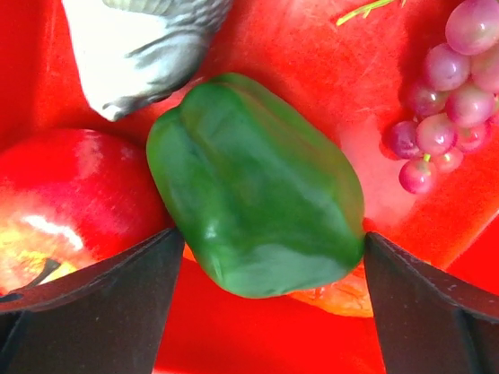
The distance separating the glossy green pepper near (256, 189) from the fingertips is 34 mm.
